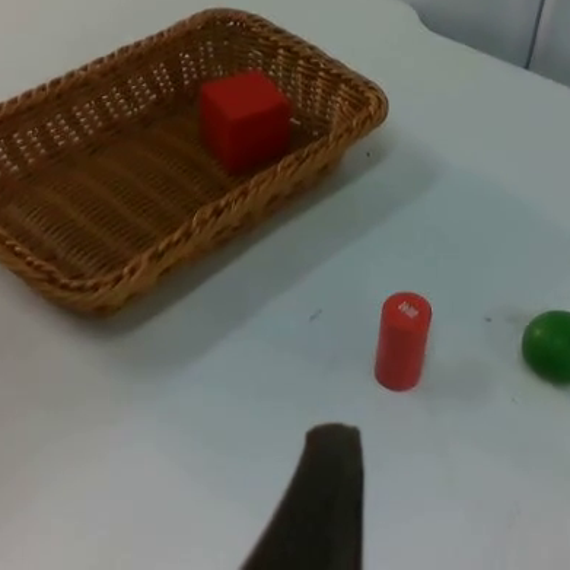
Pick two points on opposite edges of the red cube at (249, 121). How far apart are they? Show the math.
Physical size ≈ 7.3 cm
Edges: (201, 133), (291, 111)
Apparent size = √((291 − 201)² + (133 − 111)²) = 93 px
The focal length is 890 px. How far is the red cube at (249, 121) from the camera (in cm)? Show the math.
Distance = focal length × physical size ÷ apparent size = 890 × 7.3 ÷ 93 = 69.9 cm
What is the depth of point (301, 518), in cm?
9.0
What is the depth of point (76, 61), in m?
0.794
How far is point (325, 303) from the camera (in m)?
0.594
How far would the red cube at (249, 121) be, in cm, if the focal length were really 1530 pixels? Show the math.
Distance = focal length × physical size ÷ apparent size = 1530 × 7.3 ÷ 93 = 120.1 cm
